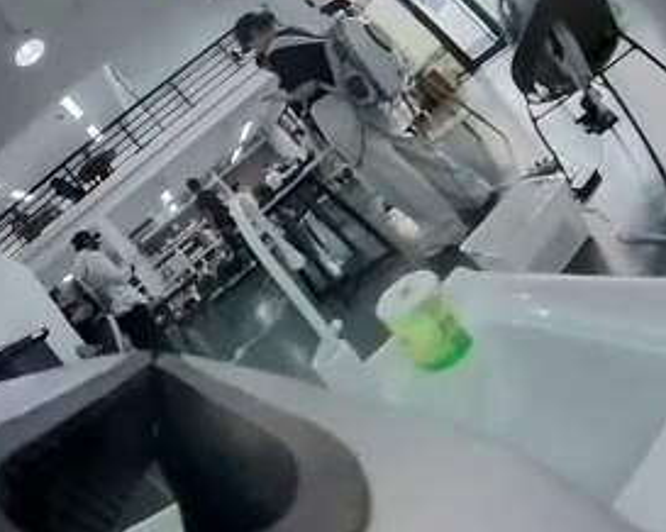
nearer of the surface at 403,28 and the surface at 425,264 = The surface at 425,264.
dist the surface at 425,264 to the surface at 403,28 = 15.9 ft.
camera range to the surface at 330,123 = 5.8 ft.
depth reading for the surface at 428,50 = 17.7 ft.
nearest to cam (the surface at 96,142|the surface at 23,320) = The surface at 23,320.
3D distance between the surface at 428,50 and the surface at 330,123 = 15.3 ft.
the surface at 23,320 / the surface at 398,377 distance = 11.6 ft.
